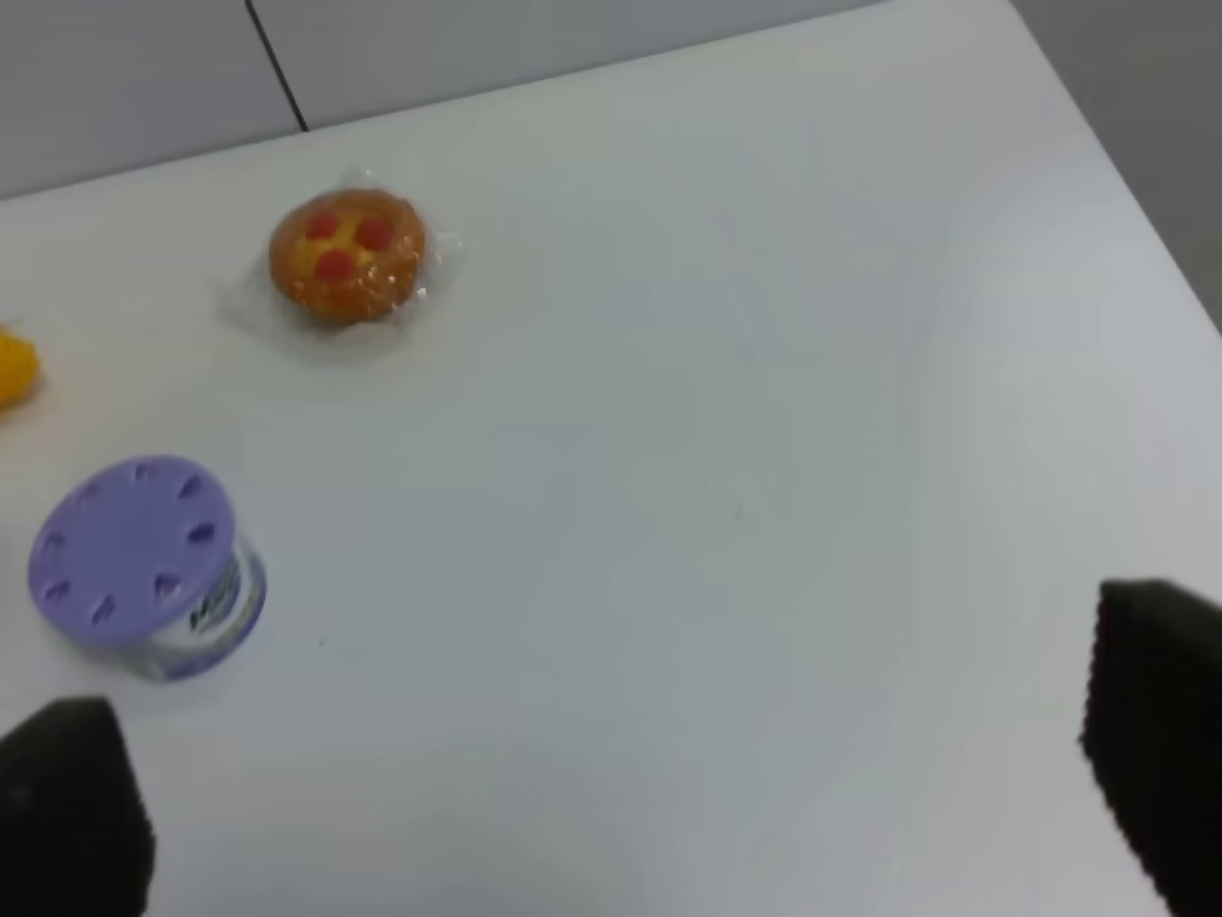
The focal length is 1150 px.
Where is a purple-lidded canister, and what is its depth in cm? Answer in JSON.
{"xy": [142, 566], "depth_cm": 43.7}
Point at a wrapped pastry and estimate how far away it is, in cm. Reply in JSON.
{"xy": [342, 256], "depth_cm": 56.0}
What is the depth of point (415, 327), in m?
0.57
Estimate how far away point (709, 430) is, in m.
0.51
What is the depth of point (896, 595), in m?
0.45
